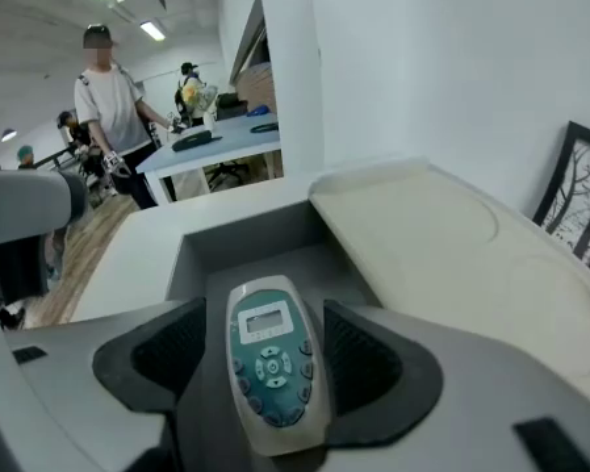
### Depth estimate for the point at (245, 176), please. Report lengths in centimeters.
I'd say 246 cm.

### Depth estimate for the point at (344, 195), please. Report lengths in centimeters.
I'd say 16 cm.

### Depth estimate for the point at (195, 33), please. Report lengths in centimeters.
I'd say 273 cm.

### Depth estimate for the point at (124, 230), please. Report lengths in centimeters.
I'd say 26 cm.

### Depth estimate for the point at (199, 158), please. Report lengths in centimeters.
I'd say 69 cm.

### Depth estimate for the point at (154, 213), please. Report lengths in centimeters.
I'd say 30 cm.

